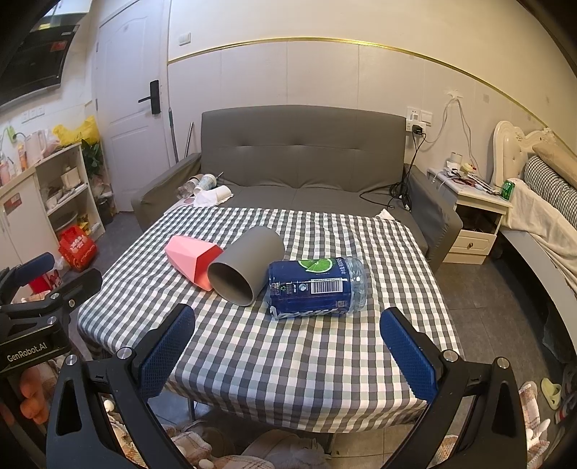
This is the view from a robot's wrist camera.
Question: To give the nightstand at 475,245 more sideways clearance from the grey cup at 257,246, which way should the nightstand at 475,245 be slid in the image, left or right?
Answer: right

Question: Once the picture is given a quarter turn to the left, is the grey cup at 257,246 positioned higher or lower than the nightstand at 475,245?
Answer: lower

